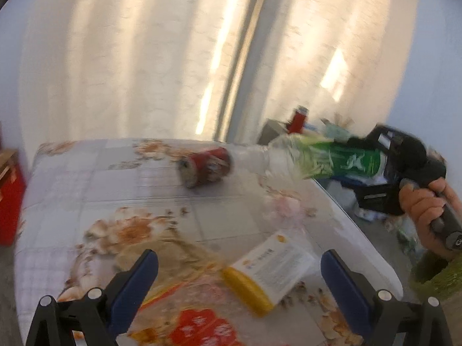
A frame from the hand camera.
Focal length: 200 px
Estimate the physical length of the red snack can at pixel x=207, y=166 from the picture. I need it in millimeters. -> Around 102 millimeters, longest side.
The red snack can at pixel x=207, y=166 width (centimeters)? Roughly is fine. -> I'd estimate 6 centimeters.
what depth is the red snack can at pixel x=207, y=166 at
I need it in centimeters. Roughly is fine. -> 35 centimeters from the camera.
